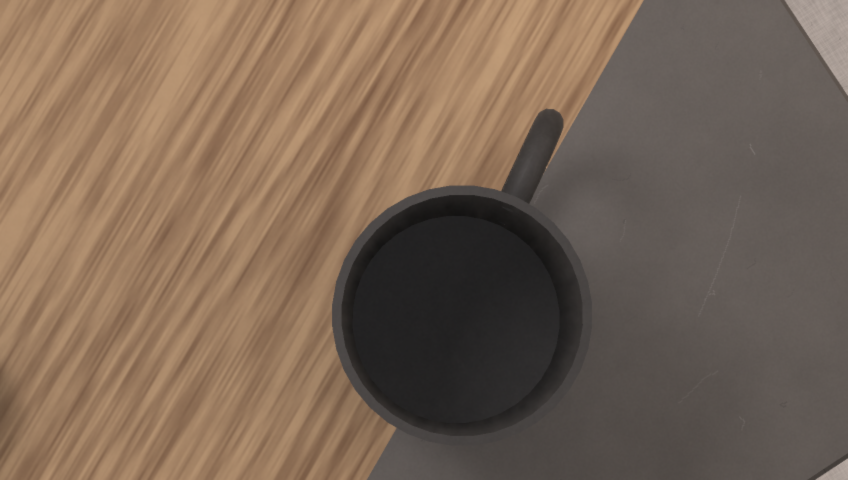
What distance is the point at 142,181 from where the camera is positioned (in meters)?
0.727

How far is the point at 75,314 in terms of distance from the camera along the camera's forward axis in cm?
72.4

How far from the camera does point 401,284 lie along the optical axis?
721 mm

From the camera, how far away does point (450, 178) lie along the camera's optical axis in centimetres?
72.7

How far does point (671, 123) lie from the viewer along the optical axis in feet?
2.392

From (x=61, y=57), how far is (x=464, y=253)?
167 millimetres

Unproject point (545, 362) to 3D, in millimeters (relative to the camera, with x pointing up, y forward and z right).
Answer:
(-45, 720, 45)

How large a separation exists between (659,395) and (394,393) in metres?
0.098

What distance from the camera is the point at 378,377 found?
28.32 inches

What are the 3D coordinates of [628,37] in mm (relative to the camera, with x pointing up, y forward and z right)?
(76, 731, 76)

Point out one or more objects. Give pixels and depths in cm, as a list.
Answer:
- mug [465, 307]: 72.1 cm

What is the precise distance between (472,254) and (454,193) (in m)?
0.104

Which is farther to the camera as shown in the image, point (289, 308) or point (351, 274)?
point (289, 308)

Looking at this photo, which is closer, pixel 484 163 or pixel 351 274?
pixel 351 274

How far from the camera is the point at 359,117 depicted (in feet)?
2.390

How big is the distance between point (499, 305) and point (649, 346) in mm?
58

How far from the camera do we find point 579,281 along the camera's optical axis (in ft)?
2.029
